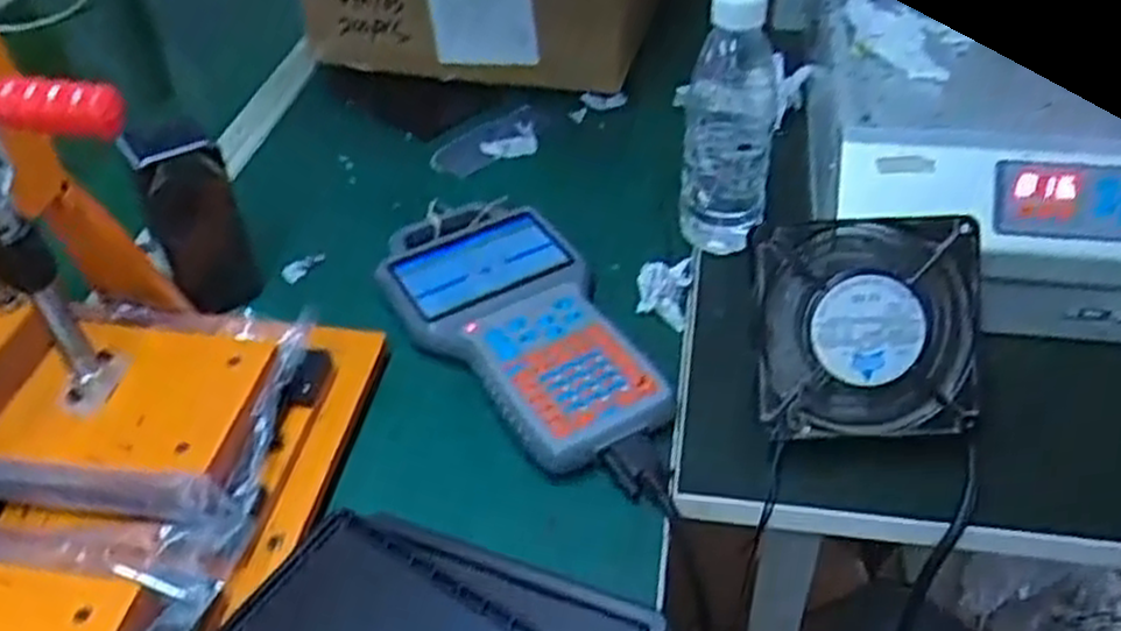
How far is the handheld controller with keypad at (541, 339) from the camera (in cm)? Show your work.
Endpoints: (426, 220), (592, 464)
Physical span ≈ 19.6 cm
Span in pixels = √((592 − 426)² + (464 − 220)²) = 295 px
Focal length ≈ 900 px
Distance = focal length × physical span ÷ span in pixels = 900 × 19.6 ÷ 295 = 59.8 cm
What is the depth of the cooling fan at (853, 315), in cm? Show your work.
Endpoints: (760, 327), (978, 327)
Physical span ≈ 12.0 cm
Span in pixels = 978 − 760 = 218 px
Distance = focal length × physical span ÷ span in pixels = 900 × 12.0 ÷ 218 = 49.5 cm
